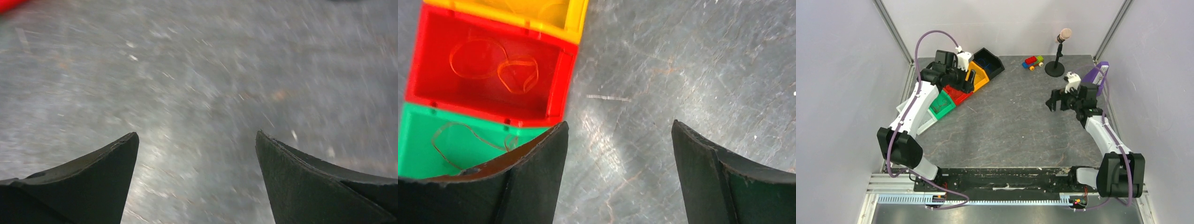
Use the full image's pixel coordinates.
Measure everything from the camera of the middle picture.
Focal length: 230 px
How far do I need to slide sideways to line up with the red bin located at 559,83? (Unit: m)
left by 0.084

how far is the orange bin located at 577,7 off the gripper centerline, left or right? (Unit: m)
left by 0.057

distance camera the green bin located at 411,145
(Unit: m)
0.283

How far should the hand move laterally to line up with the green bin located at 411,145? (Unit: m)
left by 0.263

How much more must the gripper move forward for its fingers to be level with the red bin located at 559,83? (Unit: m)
0.134

